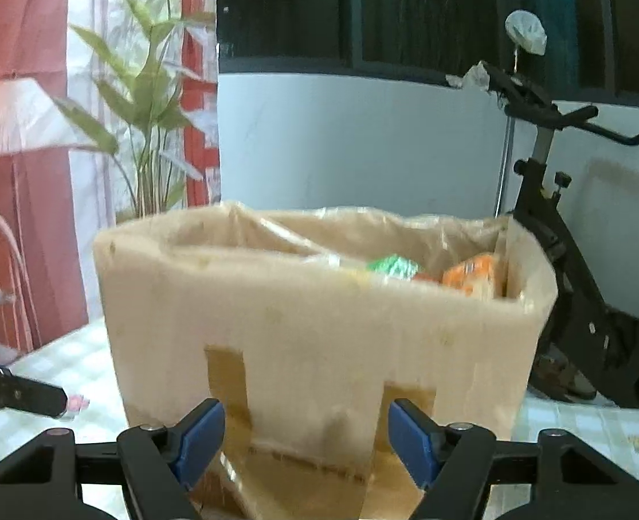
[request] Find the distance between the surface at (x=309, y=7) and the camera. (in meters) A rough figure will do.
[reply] About 1.34 m.
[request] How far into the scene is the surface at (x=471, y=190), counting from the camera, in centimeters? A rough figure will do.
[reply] About 154 cm.
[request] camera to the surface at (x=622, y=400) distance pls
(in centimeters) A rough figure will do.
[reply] About 90 cm.
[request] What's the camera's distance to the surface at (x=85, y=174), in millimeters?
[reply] About 639 mm.
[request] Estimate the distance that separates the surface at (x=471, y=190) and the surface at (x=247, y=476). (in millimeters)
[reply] About 1477 mm.
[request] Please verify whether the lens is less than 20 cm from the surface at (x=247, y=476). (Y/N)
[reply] N.
